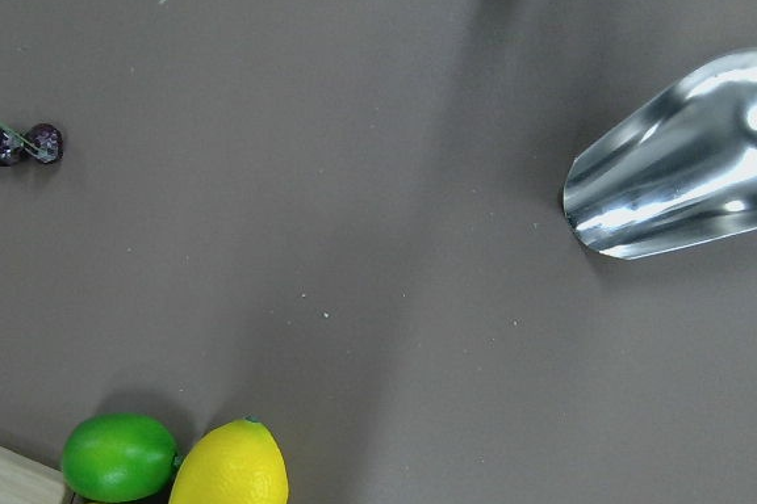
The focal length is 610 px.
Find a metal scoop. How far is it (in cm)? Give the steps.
Pixel: (673, 154)
Edge pixels: (652, 99), (688, 246)
Apparent span = √((688 − 652)² + (246 − 99)²) = 151 px
Physical span ≈ 8.8 cm
Distance = focal length × physical span / apparent span = 610 × 8.8 / 151 = 35.5 cm
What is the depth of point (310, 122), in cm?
40.2
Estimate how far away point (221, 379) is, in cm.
39.7
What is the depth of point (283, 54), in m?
0.408
